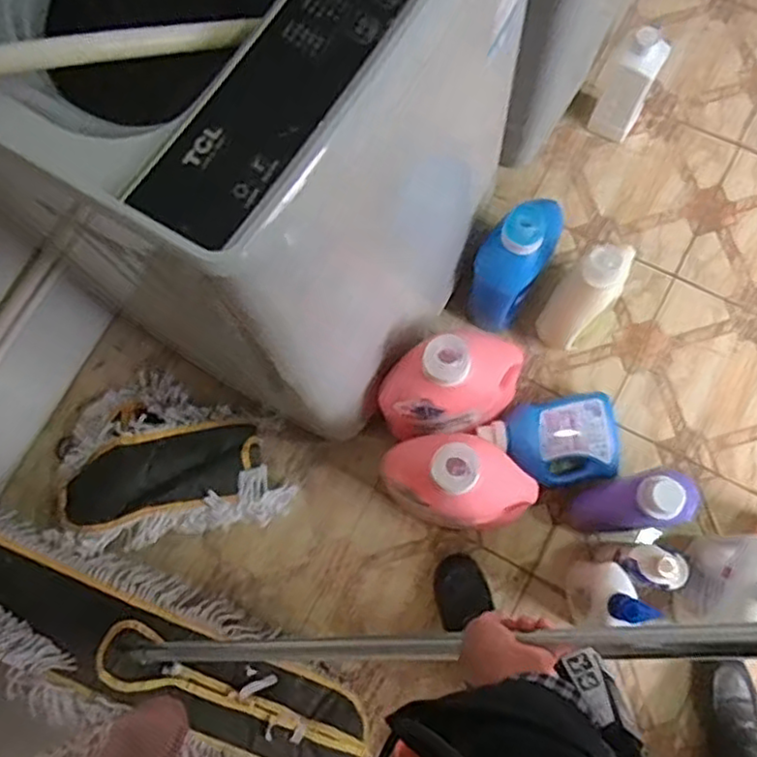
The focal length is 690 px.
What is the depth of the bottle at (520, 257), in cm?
112.1
